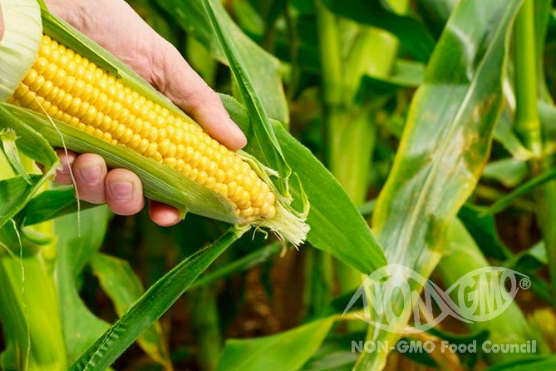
From where this photo was taken, how far away is the corn cob at (120, 116)? -> 0.626 m
